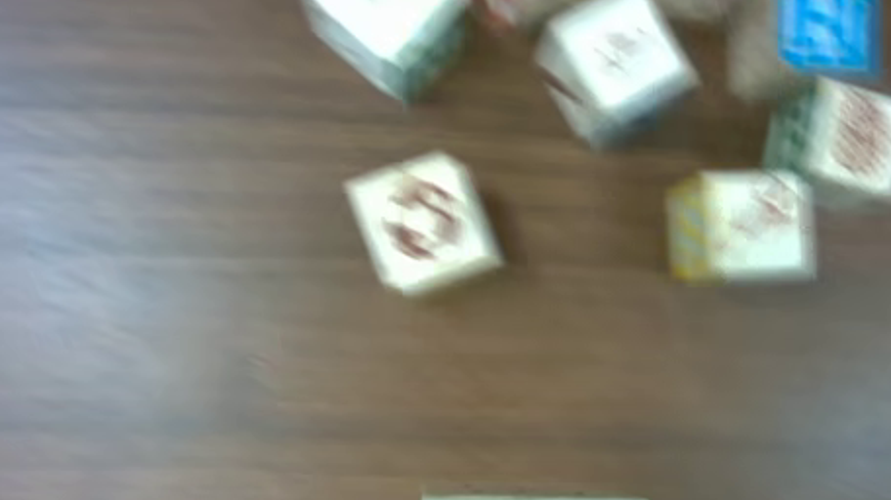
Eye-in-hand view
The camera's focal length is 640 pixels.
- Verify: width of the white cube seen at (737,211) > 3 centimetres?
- Yes
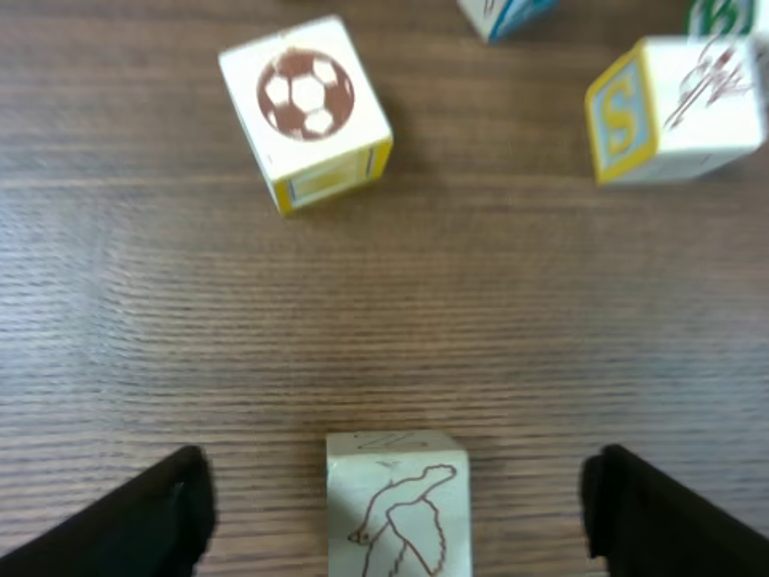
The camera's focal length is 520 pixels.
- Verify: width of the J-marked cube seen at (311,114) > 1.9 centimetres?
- Yes
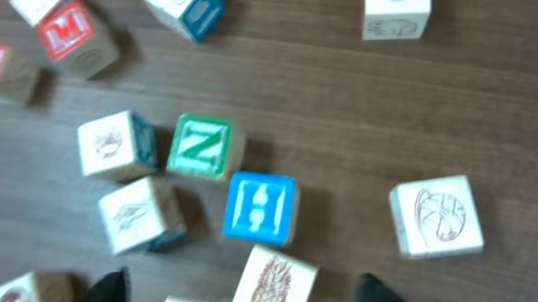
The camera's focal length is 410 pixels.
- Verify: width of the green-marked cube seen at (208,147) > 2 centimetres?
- Yes
